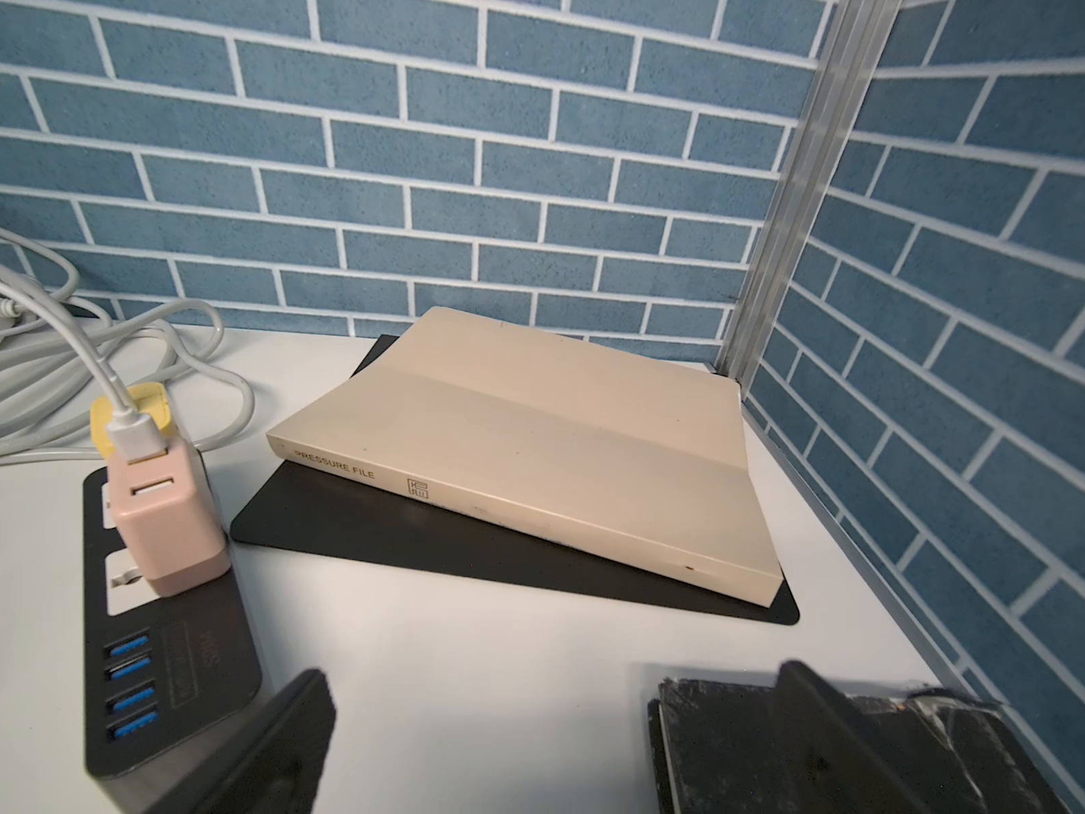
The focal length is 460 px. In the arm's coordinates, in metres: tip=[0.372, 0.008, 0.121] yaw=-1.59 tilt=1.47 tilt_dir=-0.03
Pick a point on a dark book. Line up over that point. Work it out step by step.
Dark book: at (728, 741)
Going straight down, the gripper lands: below the image
Error right in the image: about 0.082 m
Error up in the image: about 0.033 m
Image right, in the arm's axes = (cos(yaw), sin(yaw)) = (cos(-1.59), sin(-1.59)) = (-0.019, -1.000)
Image up, in the arm's axes = (-sin(yaw), cos(yaw)) = (1.000, -0.019)
Move = error right * image right + error up * image up = 0.082 * (-0.019, -1.000) + 0.033 * (1.000, -0.019) = (0.031, -0.083) m
Target = tip + move = (0.372, 0.008) + (0.031, -0.083) = (0.403, -0.075) m
Distance to move = sqrt(0.031^2 + (-0.083)^2) = 0.089 m
Lined up to begin with (within 0.02 m)? 0.089 >= 0.02, so no
